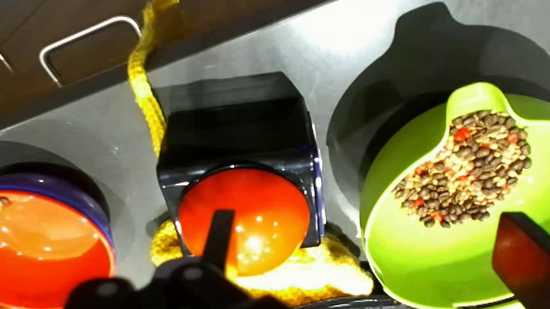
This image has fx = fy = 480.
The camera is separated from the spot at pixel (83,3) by 88.0 centimetres.
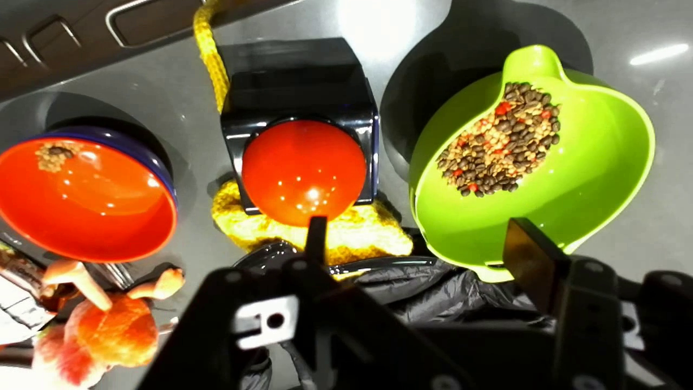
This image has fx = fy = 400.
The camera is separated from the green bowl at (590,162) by 36.8 centimetres.
